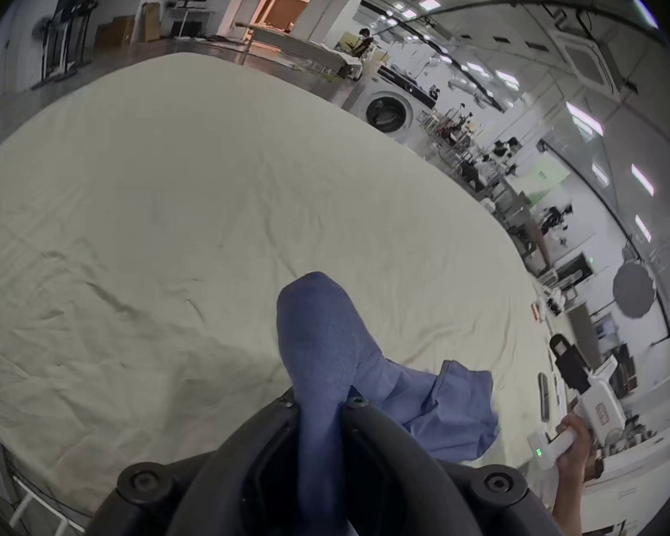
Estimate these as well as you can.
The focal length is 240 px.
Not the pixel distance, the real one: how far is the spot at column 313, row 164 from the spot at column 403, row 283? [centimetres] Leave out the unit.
28.7
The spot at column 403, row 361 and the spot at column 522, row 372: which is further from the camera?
spot at column 522, row 372
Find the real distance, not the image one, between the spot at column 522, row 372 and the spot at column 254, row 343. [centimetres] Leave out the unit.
69.6
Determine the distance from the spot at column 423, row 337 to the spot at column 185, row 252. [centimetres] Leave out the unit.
34.9
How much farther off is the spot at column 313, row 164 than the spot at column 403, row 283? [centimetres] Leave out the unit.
6.1
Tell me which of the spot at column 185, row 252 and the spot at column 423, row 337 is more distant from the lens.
spot at column 423, row 337
